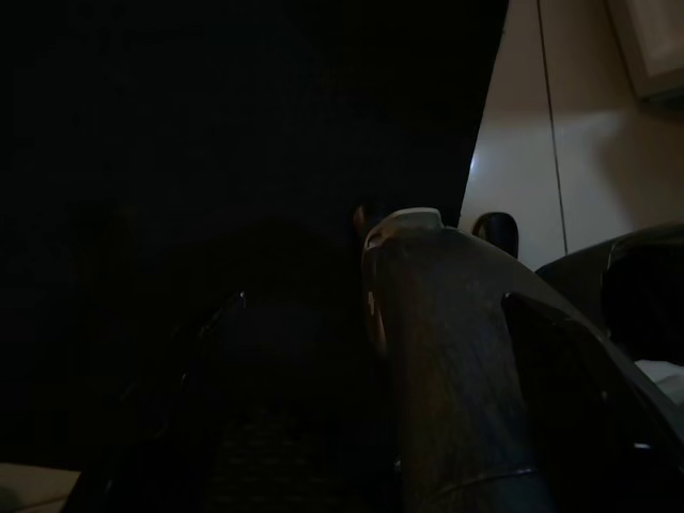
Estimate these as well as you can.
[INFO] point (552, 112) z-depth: 0.614 meters
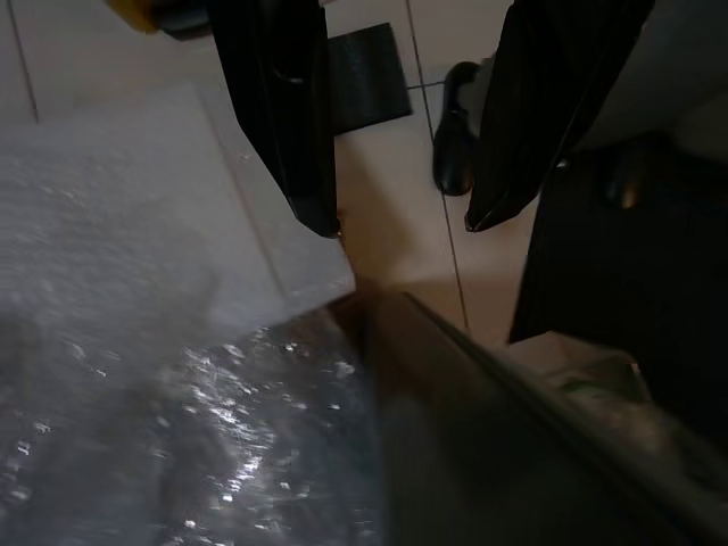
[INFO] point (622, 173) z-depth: 0.699 meters
